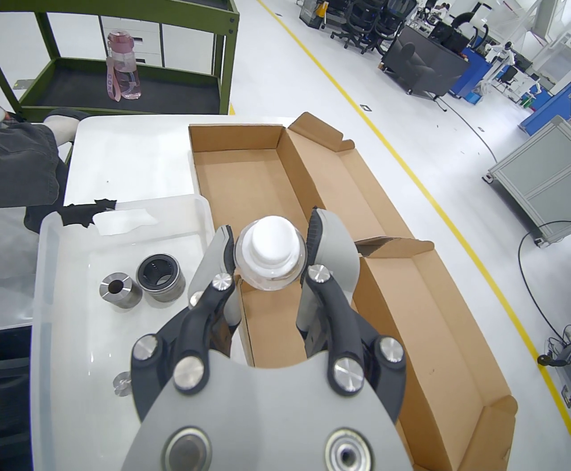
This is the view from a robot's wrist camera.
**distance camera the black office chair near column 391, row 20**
120.1 inches

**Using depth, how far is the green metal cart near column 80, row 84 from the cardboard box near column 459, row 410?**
54.3 inches

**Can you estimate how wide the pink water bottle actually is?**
3.6 inches

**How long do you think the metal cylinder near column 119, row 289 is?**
2.1 inches

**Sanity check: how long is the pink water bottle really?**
8.6 inches

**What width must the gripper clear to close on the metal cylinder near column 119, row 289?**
1.4 inches

